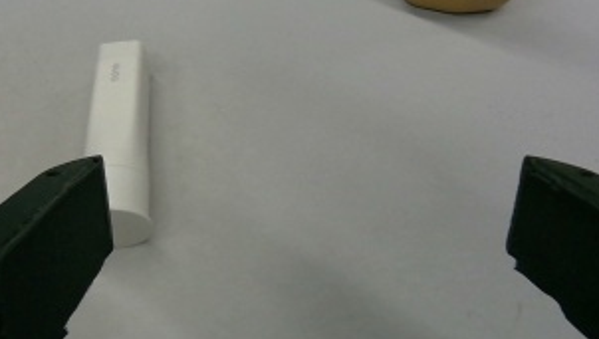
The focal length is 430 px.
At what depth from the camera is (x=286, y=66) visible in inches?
8.06

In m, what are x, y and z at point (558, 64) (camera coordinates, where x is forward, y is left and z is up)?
(0.217, -0.127, 0.052)

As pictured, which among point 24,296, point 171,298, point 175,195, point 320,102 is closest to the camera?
point 24,296

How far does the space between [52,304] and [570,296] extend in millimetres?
90

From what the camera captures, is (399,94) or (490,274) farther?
(399,94)

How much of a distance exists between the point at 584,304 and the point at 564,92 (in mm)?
158

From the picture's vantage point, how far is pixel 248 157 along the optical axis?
0.572 feet

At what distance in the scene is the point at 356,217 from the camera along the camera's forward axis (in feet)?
0.535

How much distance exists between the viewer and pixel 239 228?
0.157m

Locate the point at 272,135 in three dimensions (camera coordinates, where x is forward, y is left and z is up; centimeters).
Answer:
(18.1, 1.2, 1.4)

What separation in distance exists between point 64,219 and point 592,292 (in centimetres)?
9.1

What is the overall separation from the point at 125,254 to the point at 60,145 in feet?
0.195

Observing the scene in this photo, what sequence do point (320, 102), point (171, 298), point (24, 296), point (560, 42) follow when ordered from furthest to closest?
point (560, 42)
point (320, 102)
point (171, 298)
point (24, 296)

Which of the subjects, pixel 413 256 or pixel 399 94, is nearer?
pixel 413 256

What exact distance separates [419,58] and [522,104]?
50 mm

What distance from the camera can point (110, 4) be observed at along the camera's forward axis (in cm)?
22.3

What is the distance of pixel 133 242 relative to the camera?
0.149 meters

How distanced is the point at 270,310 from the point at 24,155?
117 mm

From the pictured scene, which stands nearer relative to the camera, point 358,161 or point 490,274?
point 490,274

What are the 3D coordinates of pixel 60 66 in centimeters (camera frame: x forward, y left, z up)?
(19.6, 11.5, 4.9)

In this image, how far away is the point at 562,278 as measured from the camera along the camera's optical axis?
0.083 meters

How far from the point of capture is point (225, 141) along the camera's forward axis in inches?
7.01

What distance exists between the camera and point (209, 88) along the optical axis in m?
0.194
